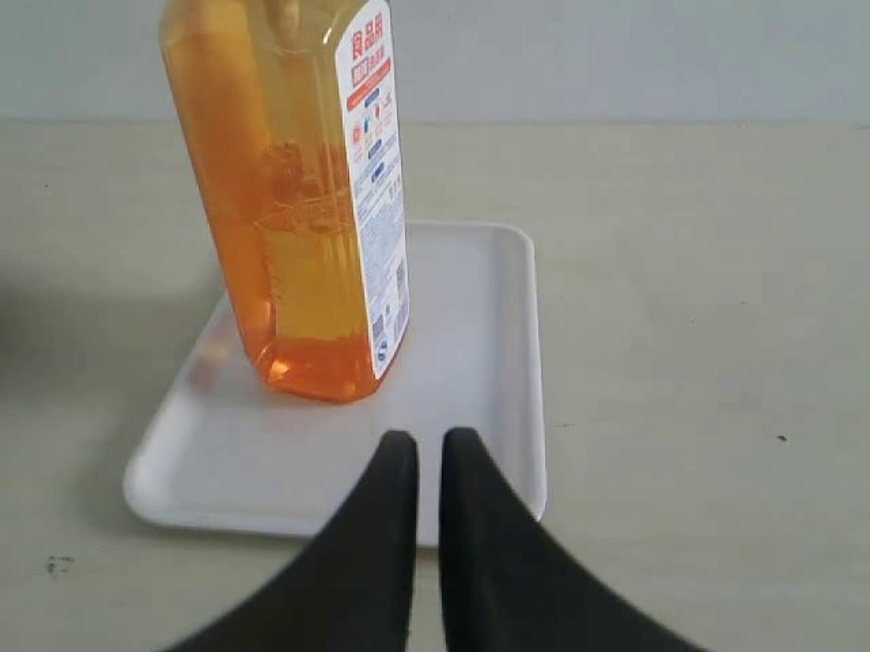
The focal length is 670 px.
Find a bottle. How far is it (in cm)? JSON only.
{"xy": [282, 84], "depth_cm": 25.5}
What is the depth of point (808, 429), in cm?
33.9
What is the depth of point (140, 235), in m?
0.495
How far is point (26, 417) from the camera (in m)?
0.352
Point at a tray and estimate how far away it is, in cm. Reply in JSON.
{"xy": [237, 455], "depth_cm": 32.9}
